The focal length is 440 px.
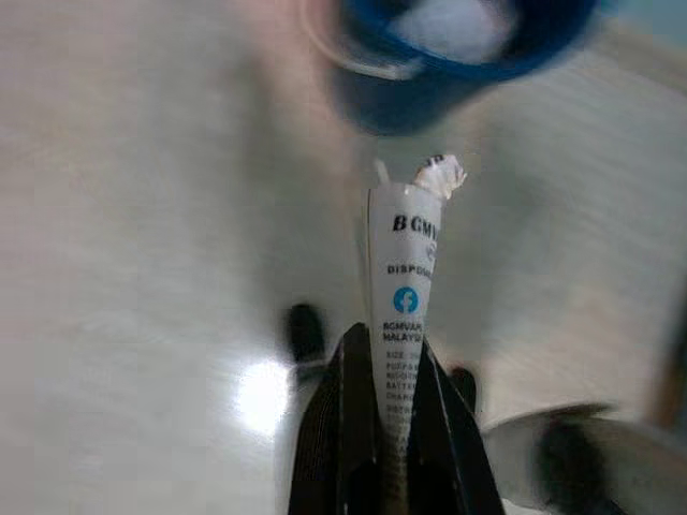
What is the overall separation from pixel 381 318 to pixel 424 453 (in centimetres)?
2.2

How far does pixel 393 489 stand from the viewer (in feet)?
0.23

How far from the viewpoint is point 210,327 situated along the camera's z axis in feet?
2.03

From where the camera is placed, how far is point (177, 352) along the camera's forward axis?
2.000 ft

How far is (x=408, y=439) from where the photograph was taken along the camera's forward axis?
0.232 feet

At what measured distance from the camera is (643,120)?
2.709 feet

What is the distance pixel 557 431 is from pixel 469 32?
0.43 metres

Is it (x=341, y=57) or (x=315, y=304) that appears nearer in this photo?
(x=341, y=57)

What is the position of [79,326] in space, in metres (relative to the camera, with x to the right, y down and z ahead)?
(-0.369, 0.096, 0.602)

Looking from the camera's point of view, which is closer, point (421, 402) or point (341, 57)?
point (421, 402)

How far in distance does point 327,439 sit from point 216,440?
23.47 inches

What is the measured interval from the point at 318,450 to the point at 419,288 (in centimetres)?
3.0

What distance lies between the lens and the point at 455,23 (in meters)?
0.51

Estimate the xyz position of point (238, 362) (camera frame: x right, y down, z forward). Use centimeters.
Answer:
(-15.2, 14.7, 61.4)

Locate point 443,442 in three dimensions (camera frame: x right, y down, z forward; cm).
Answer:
(1.5, 2.8, 6.7)

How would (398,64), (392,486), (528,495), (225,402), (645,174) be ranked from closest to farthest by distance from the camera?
(392,486) < (528,495) < (398,64) < (225,402) < (645,174)

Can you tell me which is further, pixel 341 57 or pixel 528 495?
pixel 341 57

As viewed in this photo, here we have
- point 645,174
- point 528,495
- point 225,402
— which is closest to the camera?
point 528,495

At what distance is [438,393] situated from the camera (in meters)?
0.07

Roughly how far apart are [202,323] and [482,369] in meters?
0.42

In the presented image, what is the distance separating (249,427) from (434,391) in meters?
0.60

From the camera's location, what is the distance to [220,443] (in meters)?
0.59

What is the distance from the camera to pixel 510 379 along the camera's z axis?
0.67 meters
